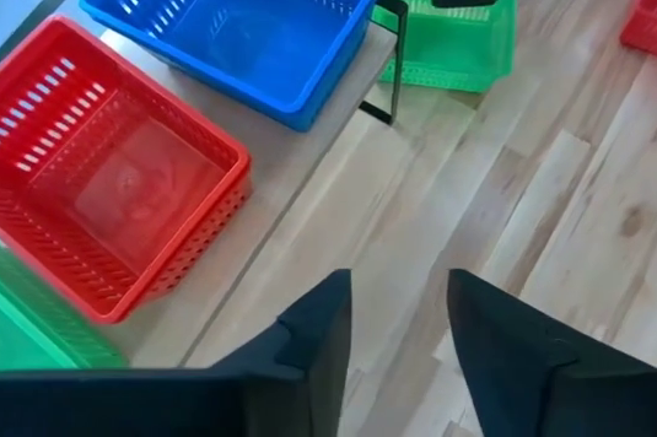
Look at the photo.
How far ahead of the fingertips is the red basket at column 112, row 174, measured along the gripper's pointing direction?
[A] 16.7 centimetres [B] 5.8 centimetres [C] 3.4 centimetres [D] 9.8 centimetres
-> A
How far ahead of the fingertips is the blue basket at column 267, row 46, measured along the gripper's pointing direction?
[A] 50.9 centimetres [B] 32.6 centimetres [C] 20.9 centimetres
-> C
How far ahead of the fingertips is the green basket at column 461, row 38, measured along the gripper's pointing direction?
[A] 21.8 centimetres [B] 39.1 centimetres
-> B
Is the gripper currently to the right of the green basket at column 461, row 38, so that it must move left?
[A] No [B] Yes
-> A
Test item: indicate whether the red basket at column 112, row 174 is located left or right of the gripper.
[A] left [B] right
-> A
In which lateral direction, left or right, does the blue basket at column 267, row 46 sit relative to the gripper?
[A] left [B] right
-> A
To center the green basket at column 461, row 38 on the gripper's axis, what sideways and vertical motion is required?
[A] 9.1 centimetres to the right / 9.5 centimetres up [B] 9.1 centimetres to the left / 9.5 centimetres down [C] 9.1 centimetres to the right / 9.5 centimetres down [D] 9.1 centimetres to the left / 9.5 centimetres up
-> A
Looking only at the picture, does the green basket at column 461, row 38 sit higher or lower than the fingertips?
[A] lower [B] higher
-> B
